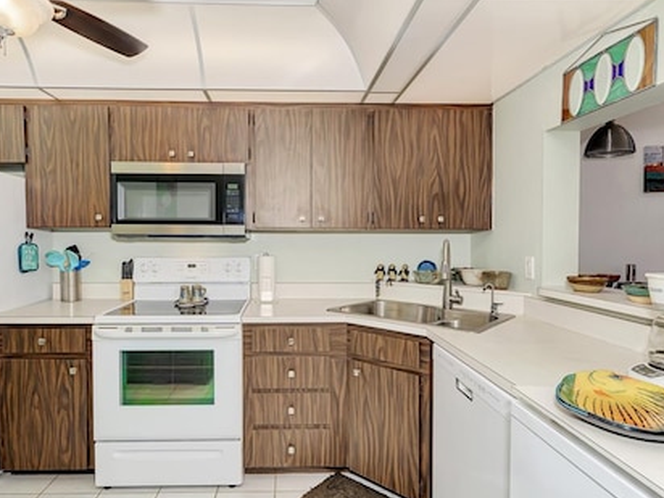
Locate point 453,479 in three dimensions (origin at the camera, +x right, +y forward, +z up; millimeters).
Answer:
(476, 1761, -934)

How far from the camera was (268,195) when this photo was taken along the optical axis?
8.68 ft

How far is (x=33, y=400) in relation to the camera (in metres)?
2.11

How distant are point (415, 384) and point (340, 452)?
25.9 inches

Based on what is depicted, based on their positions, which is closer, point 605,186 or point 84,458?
point 84,458

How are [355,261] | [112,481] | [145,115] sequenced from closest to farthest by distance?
1. [112,481]
2. [145,115]
3. [355,261]

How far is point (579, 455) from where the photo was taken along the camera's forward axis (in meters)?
1.06

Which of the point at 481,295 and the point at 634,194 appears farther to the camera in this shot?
the point at 634,194

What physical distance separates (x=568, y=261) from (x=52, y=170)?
314cm

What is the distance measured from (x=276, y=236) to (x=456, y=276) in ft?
4.24

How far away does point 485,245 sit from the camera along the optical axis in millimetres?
2961

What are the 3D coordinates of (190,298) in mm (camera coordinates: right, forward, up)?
(-939, 2574, -324)

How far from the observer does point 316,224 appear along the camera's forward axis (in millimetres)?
2715

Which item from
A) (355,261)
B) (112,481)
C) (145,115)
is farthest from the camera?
(355,261)

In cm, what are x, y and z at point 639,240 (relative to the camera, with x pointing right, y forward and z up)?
(231, 344, 7)

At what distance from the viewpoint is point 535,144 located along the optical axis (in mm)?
2413

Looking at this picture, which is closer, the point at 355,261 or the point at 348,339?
the point at 348,339

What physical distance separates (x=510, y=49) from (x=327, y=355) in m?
1.82

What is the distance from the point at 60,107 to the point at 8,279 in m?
1.13

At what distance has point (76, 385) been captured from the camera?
2.14 meters

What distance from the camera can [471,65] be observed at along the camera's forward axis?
2191mm

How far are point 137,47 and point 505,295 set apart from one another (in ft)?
7.62

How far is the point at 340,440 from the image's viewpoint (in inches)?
93.2
